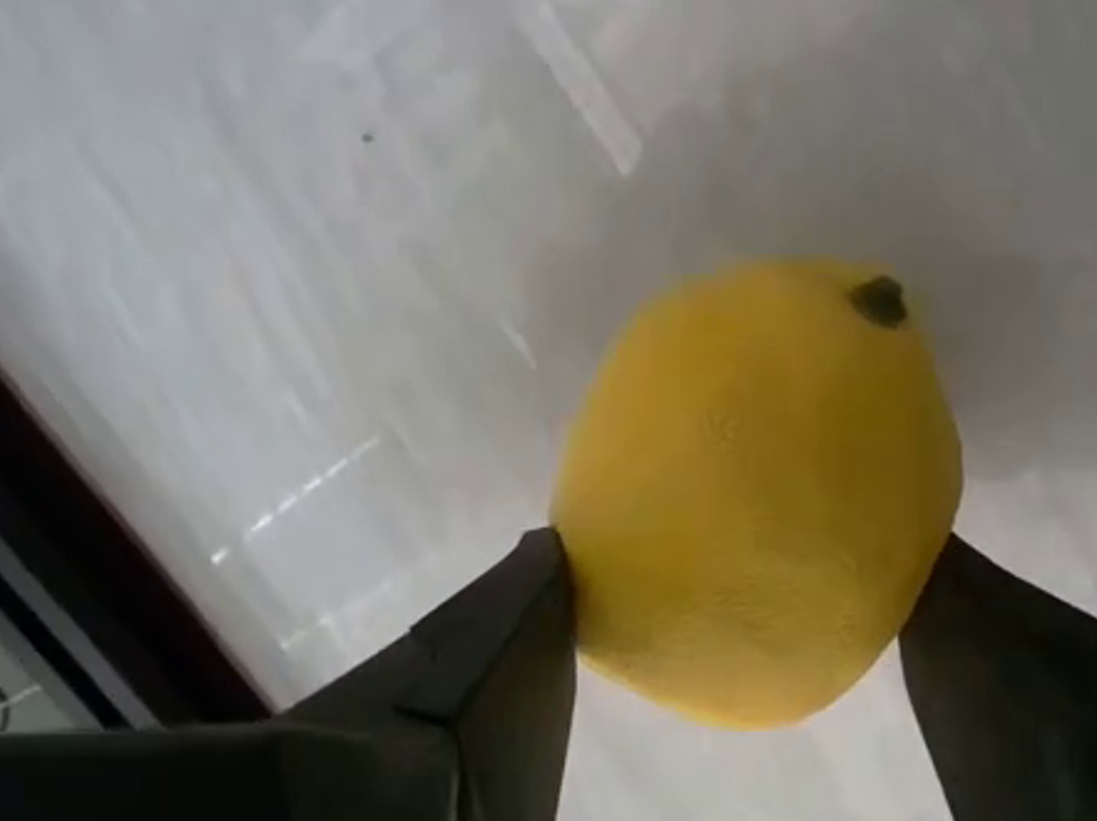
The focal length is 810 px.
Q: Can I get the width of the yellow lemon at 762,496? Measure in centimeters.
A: Approximately 4.5 centimeters.
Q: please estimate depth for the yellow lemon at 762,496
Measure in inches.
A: Approximately 3.4 inches.
